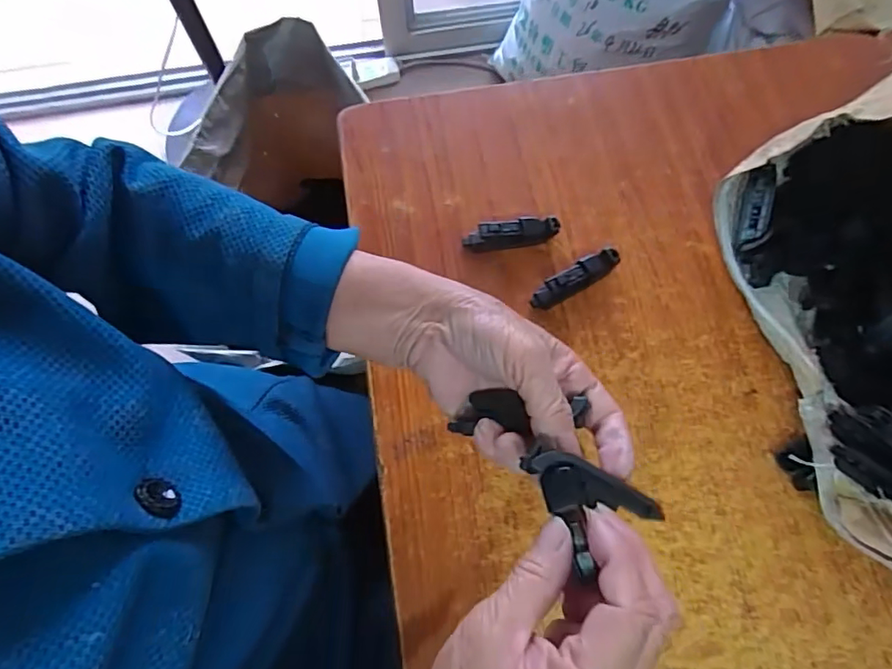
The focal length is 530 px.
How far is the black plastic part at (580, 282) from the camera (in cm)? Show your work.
Edges: (530, 305), (618, 252)
Physical size ≈ 8.0 cm
Size in the image = √((618 − 530)² + (305 − 252)²) = 103 px
Distance = focal length × physical size ÷ size in the image = 530 × 8.0 ÷ 103 = 41.2 cm
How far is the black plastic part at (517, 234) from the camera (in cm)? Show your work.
Edges: (462, 240), (560, 228)
Physical size ≈ 8.0 cm
Size in the image = √((560 − 462)² + (240 − 228)²) = 99 px
Distance = focal length × physical size ÷ size in the image = 530 × 8.0 ÷ 99 = 42.8 cm
